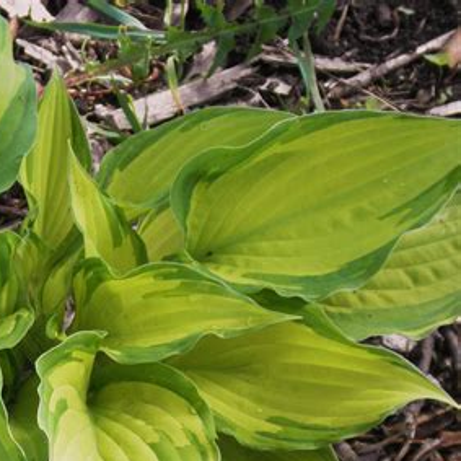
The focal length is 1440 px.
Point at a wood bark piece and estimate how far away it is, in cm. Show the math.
Pixel: (186, 98)
Opposite edges: (108, 122), (254, 72)
Apparent span = sqrt((254 - 108)^2 + (122 - 72)^2) = 154 px
Real span: about 8.5 cm
Depth = focal length * real span / apparent span = 1440 * 8.5 / 154 = 79.5 cm
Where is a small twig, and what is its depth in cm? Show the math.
Pixel: (386, 67)
Opposite edges: (329, 95), (453, 31)
Apparent span = sqrt((453 - 329)^2 + (95 - 31)^2) = 140 px
Real span: about 7.8 cm
Depth = focal length * real span / apparent span = 1440 * 7.8 / 140 = 80.2 cm
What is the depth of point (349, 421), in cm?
61.4
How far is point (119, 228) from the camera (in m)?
0.638
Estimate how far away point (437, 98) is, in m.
0.801
